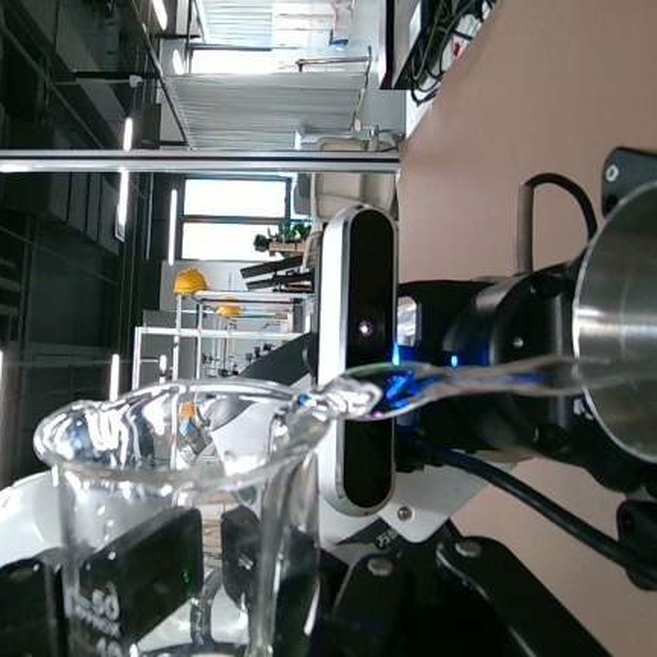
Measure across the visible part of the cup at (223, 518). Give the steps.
True span ≈ 4.6 cm
Opposite edges: (61, 518), (317, 518)
Span in the image = 317 - 61 = 256 px
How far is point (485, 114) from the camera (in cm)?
75.9
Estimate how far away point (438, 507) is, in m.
0.225
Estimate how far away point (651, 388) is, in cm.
15.6
